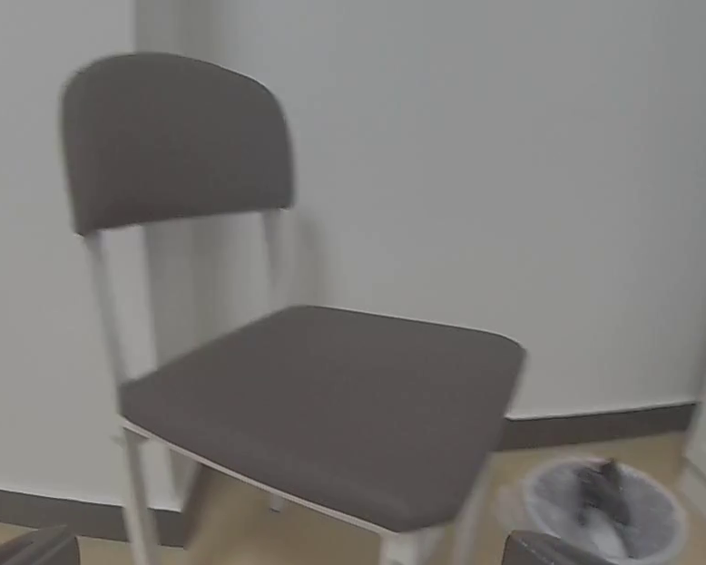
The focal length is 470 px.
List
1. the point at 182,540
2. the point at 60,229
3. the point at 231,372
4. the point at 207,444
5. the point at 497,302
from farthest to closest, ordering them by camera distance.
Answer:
the point at 497,302 > the point at 182,540 > the point at 60,229 > the point at 231,372 > the point at 207,444

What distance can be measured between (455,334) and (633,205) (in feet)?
2.054

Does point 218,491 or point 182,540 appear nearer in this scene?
point 182,540

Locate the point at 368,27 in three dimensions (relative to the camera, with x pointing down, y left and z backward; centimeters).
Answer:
(-47.5, -3.9, -82.2)

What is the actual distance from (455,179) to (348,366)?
1.742 feet

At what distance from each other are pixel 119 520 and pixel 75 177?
0.642 metres

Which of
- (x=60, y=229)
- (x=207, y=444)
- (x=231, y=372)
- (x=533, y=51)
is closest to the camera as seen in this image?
(x=207, y=444)

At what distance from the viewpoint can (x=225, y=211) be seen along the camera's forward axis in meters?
0.603

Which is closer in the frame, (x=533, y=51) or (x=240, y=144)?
(x=240, y=144)

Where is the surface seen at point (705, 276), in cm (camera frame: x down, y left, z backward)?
(-2.3, -86.2, -101.9)

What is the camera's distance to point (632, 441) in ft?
3.641

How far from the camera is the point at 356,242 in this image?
92.7 cm

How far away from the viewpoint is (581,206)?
94.8cm

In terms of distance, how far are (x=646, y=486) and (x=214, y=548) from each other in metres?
0.727

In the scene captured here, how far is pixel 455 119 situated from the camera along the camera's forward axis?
881 millimetres

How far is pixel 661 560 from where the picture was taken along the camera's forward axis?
0.468 meters

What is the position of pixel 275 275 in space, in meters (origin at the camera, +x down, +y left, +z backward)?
(-0.013, 0.125, -0.754)

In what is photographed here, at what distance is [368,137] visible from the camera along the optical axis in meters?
0.876

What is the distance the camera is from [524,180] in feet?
3.028

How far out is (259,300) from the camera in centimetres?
93.8

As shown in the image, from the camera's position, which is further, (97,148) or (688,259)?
(688,259)

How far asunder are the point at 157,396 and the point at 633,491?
683 millimetres

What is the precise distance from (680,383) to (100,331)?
1.314 metres
